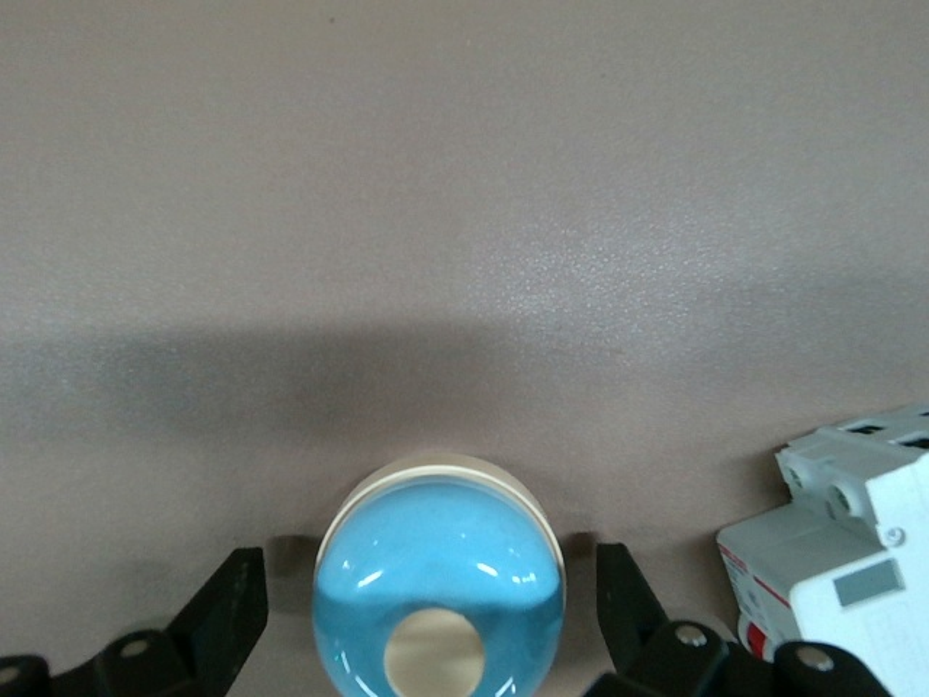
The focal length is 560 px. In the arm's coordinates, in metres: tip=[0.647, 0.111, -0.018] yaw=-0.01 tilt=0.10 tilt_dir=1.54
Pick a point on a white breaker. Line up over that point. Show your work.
White breaker: pixel (842, 574)
Where the gripper would land: (430, 555)
Gap right in the picture ≈ 0.090 m
Gap up in the picture ≈ 0.013 m, ignoring height (the point only appears below the landing spot because of the viewpoint)
Picture right, in the arm's axes = (cos(yaw), sin(yaw)) = (cos(-0.01), sin(-0.01)) = (1.000, -0.010)
Picture up, in the arm's axes = (-sin(yaw), cos(yaw)) = (0.010, 1.000)
Move = gap right × picture right + gap up × picture up = 0.090 × (1.000, -0.010) + 0.013 × (0.010, 1.000) = (0.090, 0.012) m
New position = tip + move = (0.647, 0.111) + (0.090, 0.012) = (0.737, 0.123) m
Distance to move = √(0.090² + 0.012²) = 0.091 m
Already lined up (within 0.02 m)? 0.091 ≥ 0.02, so no
